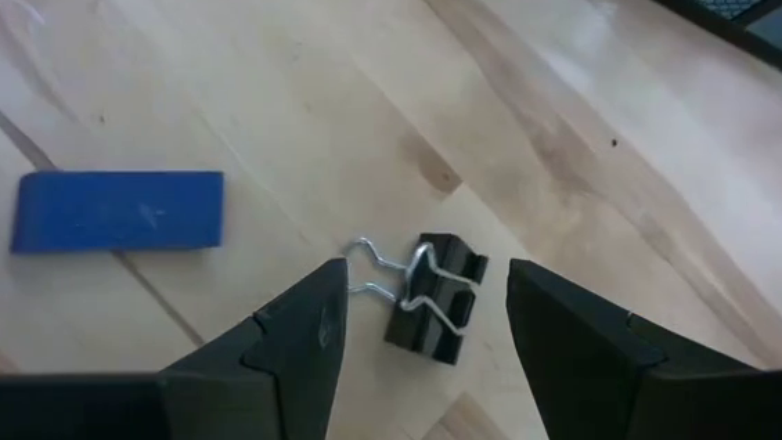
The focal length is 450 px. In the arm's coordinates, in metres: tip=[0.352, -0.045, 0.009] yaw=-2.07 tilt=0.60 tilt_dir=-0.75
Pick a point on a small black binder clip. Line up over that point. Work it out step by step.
Small black binder clip: at (431, 310)
Spot straight below the gripper: (422, 286)
Offset right in the picture ≈ 0.002 m
Offset up in the picture ≈ -0.006 m
Picture right, in the arm's axes = (cos(yaw), sin(yaw)) = (cos(-2.07), sin(-2.07)) = (-0.479, -0.878)
Picture up, in the arm's axes = (-sin(yaw), cos(yaw)) = (0.878, -0.479)
Move = offset right × picture right + offset up × picture up = 0.002 × (-0.479, -0.878) + (-0.006) × (0.878, -0.479) = (-0.006, 0.001) m
Target = tip + move = (0.352, -0.045) + (-0.006, 0.001) = (0.346, -0.044) m
Length of the move = √((-0.006)² + 0.001²) = 0.006 m
Already lined up (within 0.02 m)? 0.006 < 0.02, so yes
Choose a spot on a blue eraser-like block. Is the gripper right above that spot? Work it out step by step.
Blue eraser-like block: at (121, 211)
Spot straight below the gripper: (422, 286)
Offset right in the picture ≈ -0.078 m
Offset up in the picture ≈ 0.018 m
Picture right, in the arm's axes = (cos(yaw), sin(yaw)) = (cos(-2.07), sin(-2.07)) = (-0.479, -0.878)
Picture up, in the arm's axes = (-sin(yaw), cos(yaw)) = (0.878, -0.479)
Move = offset right × picture right + offset up × picture up = -0.078 × (-0.479, -0.878) + 0.018 × (0.878, -0.479) = (0.053, 0.060) m
Target = tip + move = (0.352, -0.045) + (0.053, 0.060) = (0.405, 0.015) m
Length of the move = √(0.053² + 0.060²) = 0.080 m
Lined up (within 0.02 m)? 0.080 ≥ 0.02, so no
